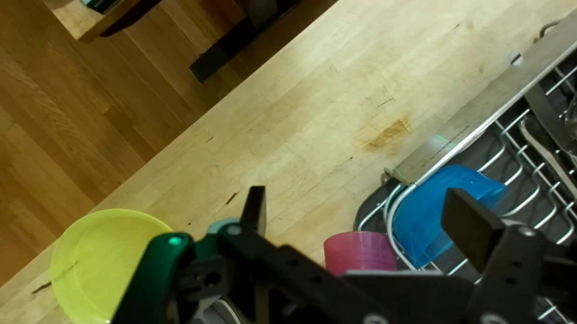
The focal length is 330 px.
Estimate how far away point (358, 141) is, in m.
0.429
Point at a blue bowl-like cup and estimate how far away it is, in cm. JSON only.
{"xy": [421, 236], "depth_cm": 30.5}
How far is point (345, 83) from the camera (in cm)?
41.7
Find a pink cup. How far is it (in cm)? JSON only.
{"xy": [357, 250], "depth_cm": 31.8}
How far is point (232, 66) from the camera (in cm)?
130.2
